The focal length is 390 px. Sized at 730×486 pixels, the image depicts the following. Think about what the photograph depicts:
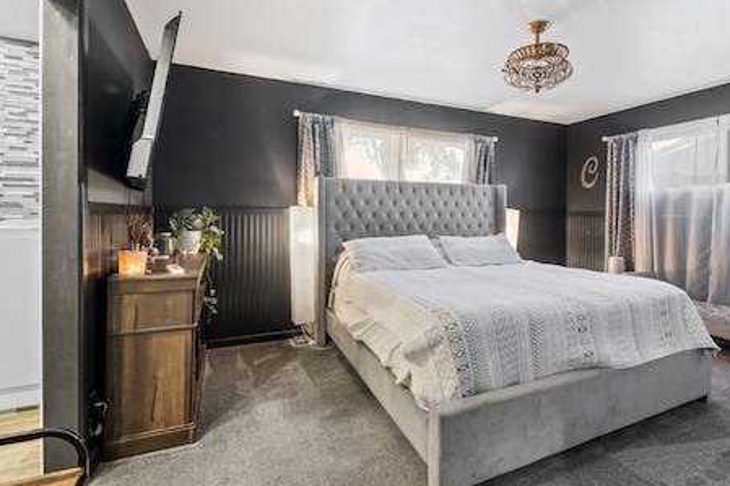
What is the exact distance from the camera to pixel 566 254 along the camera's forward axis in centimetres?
528

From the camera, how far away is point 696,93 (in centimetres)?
367

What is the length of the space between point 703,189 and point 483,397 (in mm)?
3746

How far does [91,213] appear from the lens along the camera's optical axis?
200cm

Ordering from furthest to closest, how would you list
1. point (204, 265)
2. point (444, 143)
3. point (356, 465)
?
point (444, 143)
point (204, 265)
point (356, 465)

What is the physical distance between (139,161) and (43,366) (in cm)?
104

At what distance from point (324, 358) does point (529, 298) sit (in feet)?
6.38

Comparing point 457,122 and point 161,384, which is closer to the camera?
point 161,384

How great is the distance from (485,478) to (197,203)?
324 centimetres

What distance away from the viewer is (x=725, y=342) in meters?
3.46

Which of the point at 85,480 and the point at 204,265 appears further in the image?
the point at 204,265

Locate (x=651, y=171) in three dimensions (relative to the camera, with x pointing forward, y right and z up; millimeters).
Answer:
(4107, 3307, 829)

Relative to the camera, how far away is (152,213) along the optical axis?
3.58 meters

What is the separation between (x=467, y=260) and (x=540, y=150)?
2469 mm

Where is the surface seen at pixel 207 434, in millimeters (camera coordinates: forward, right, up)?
(2313, -853, -1058)

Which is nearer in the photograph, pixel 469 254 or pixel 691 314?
pixel 691 314

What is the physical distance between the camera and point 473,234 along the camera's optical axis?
4.45 m

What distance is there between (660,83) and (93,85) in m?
4.62

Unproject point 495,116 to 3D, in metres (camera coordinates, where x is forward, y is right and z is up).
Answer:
(4.82, 1.72, 1.66)

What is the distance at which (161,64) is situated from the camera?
2.05 m

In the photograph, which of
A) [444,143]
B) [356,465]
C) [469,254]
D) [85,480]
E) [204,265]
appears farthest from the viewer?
[444,143]

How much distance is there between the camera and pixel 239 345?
12.6ft

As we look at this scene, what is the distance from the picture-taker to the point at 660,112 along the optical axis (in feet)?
13.2
